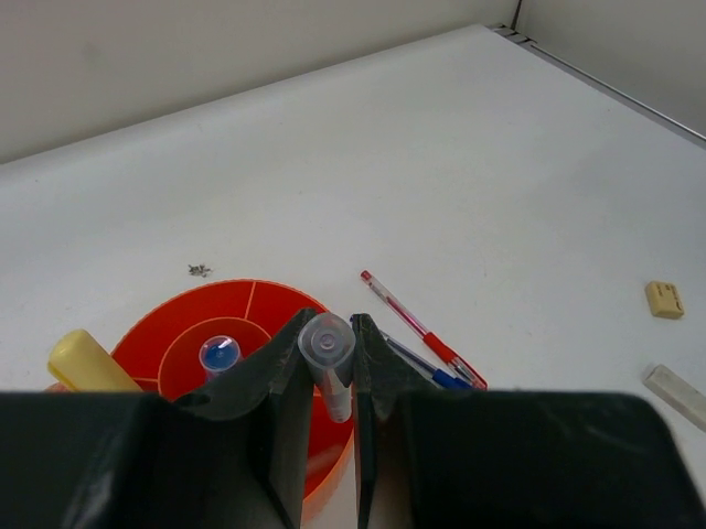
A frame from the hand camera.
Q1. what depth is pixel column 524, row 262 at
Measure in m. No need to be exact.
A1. ~0.42 m.

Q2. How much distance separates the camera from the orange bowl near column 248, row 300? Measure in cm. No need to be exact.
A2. ~28 cm.

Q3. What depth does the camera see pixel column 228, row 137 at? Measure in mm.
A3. ~524 mm.

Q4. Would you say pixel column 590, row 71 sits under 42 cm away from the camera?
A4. No.

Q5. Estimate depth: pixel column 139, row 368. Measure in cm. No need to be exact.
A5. ~25 cm.

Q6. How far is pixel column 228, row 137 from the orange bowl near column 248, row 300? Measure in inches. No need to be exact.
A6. ~12 in.

